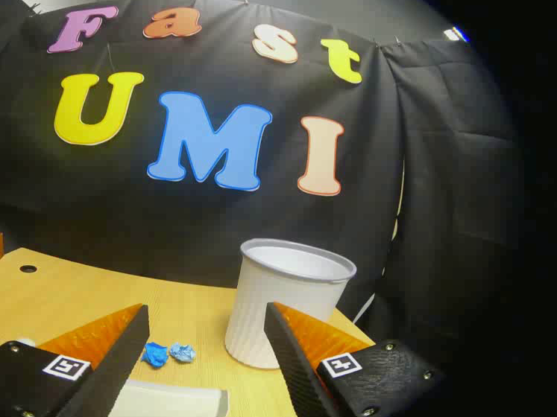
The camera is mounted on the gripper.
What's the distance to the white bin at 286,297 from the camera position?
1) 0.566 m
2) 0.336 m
2)
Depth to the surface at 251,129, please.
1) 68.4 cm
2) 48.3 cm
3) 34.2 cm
1)
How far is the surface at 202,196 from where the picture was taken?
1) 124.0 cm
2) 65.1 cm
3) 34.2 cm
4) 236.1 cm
2)
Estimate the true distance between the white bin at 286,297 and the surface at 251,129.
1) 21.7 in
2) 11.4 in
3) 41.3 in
1)
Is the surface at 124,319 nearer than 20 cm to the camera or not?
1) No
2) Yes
2)
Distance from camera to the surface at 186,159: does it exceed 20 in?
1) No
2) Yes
2)
